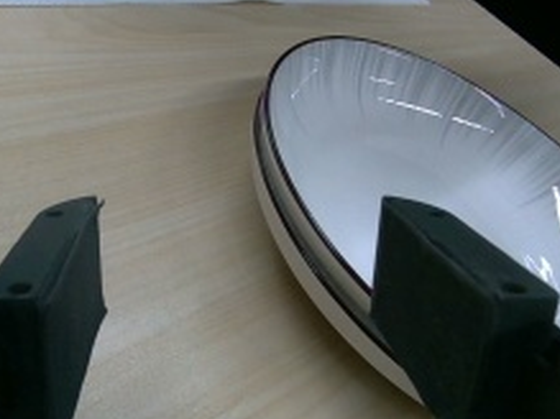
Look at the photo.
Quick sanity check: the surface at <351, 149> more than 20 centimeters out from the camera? Yes
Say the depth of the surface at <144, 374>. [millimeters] About 147 millimeters
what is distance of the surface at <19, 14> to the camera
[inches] About 8.5 inches
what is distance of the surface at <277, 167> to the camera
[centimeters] About 16.9 centimeters
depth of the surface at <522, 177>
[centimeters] About 27.9 centimeters
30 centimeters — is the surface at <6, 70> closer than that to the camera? Yes
